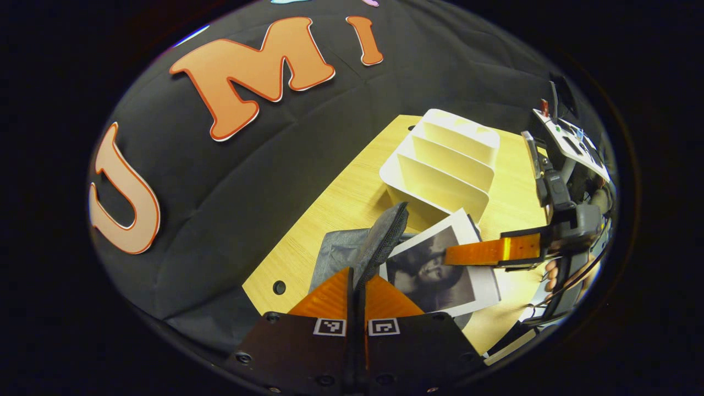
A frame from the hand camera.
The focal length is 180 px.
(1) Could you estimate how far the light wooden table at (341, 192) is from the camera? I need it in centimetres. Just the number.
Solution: 62.3
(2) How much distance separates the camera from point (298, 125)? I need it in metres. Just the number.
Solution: 0.418
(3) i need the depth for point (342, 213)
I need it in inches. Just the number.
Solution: 22.4
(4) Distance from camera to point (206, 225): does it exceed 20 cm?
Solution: Yes.
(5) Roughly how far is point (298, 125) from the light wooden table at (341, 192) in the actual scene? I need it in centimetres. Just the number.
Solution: 30.4
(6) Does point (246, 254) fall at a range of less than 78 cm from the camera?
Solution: Yes.
